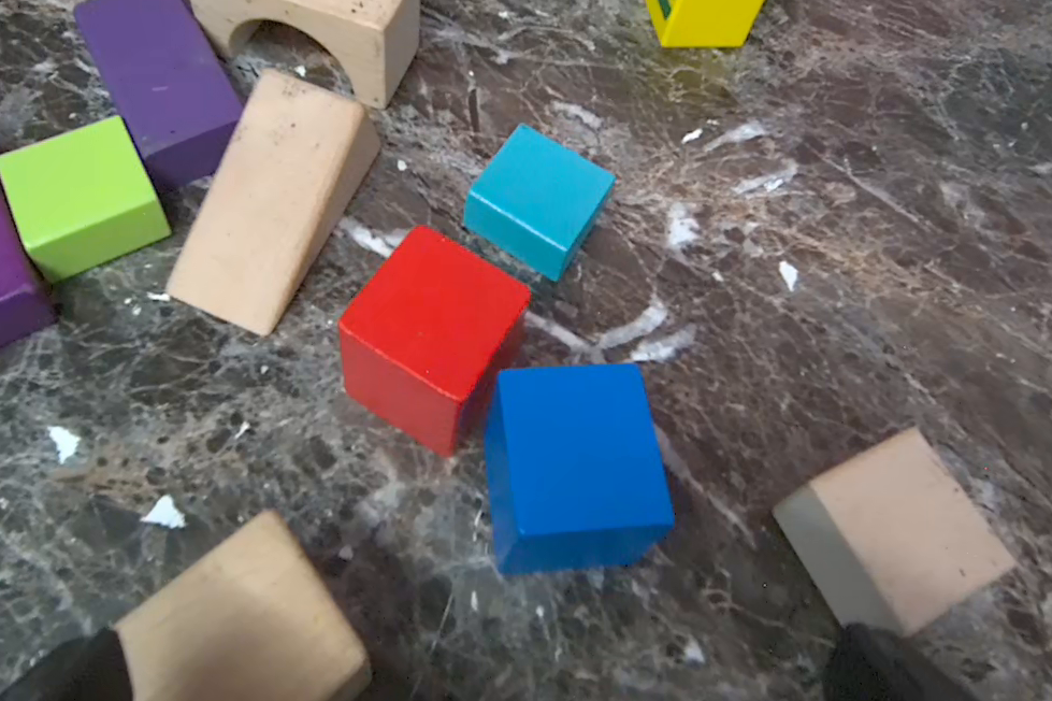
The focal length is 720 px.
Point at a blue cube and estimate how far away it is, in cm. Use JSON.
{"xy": [577, 465], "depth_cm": 13.3}
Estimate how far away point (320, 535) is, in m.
0.152
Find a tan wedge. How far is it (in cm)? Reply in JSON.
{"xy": [222, 649], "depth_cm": 11.3}
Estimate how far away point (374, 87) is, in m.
0.209
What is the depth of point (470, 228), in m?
0.195
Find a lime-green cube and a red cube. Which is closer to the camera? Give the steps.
Lime-green cube: pixel (78, 191), depth: about 17.4 cm
Red cube: pixel (427, 330), depth: about 14.4 cm
Compare the depths: 14.4 < 17.4
Closer: red cube
